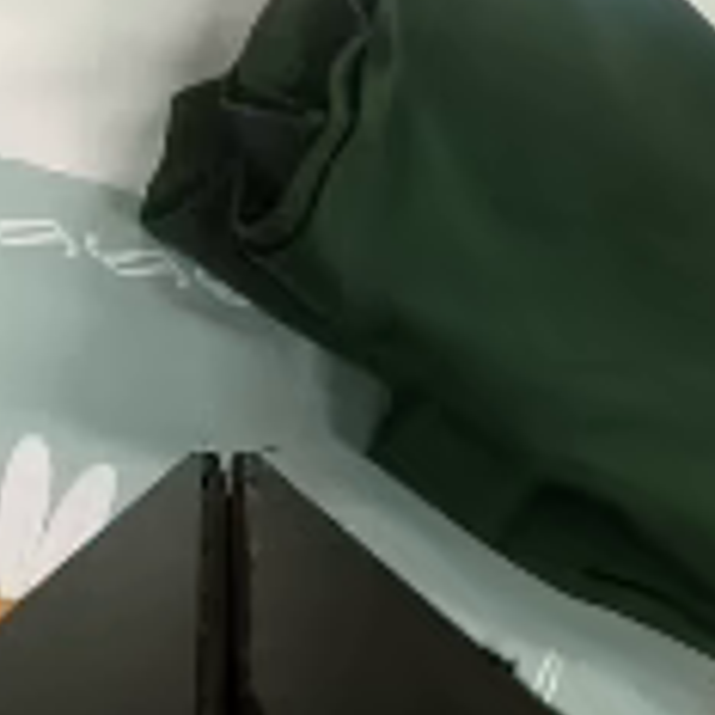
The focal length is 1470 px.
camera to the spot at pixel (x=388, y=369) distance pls 16.9 in
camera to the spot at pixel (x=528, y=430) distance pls 17.0 in
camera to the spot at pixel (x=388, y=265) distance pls 16.2 in
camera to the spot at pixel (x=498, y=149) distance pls 17.1 in
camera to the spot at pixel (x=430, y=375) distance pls 16.8 in
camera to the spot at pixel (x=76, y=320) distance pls 15.4 in
